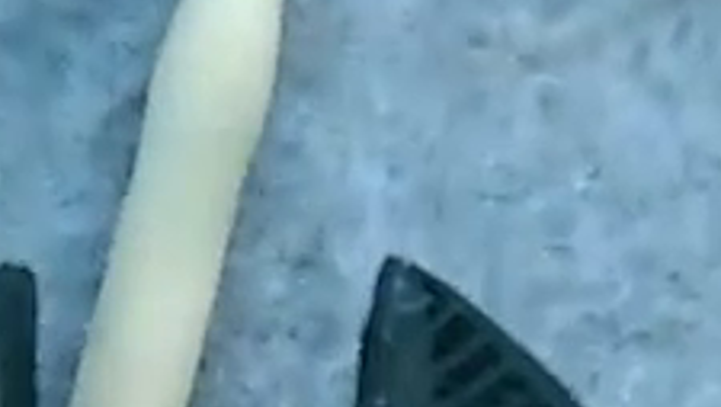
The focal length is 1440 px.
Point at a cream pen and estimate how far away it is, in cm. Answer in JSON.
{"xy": [190, 120], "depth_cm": 13.2}
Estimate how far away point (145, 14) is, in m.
0.136
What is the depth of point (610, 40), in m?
0.132
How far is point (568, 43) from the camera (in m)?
0.132
